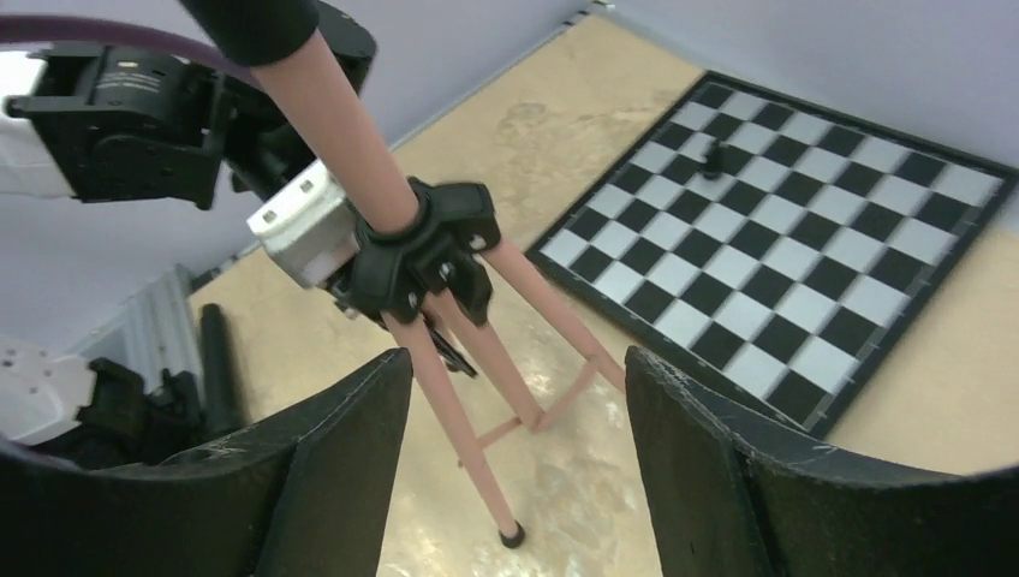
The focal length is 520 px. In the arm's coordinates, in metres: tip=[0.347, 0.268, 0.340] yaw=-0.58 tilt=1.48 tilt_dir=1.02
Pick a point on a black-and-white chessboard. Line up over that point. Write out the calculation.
Black-and-white chessboard: pixel (769, 269)
Where the gripper would land: (628, 572)
Offset right in the image ≈ 0.154 m
Offset up in the image ≈ 0.228 m
Image right, in the arm's axes = (cos(yaw), sin(yaw)) = (cos(-0.58), sin(-0.58)) = (0.836, -0.548)
Image up, in the arm's axes = (-sin(yaw), cos(yaw)) = (0.548, 0.836)
Move = offset right * image right + offset up * image up = 0.154 * (0.836, -0.548) + 0.228 * (0.548, 0.836) = (0.254, 0.106) m
Target = tip + move = (0.347, 0.268) + (0.254, 0.106) = (0.601, 0.374) m
Distance to move = sqrt(0.254^2 + 0.106^2) = 0.275 m
Lined up to begin with (within 0.02 m)? 0.275 >= 0.02, so no
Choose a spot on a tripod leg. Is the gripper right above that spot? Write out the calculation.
Tripod leg: pixel (409, 333)
Where the gripper would land: (628, 572)
Offset right in the image ≈ -0.049 m
Offset up in the image ≈ 0.042 m
Image right, in the arm's axes = (cos(yaw), sin(yaw)) = (cos(-0.58), sin(-0.58)) = (0.836, -0.548)
Image up, in the arm's axes = (-sin(yaw), cos(yaw)) = (0.548, 0.836)
Move = offset right * image right + offset up * image up = -0.049 * (0.836, -0.548) + 0.042 * (0.548, 0.836) = (-0.018, 0.062) m
Target = tip + move = (0.347, 0.268) + (-0.018, 0.062) = (0.329, 0.330) m
Distance to move = sqrt((-0.018)^2 + 0.062^2) = 0.065 m
Lined up (within 0.02 m)? 0.065 >= 0.02, so no
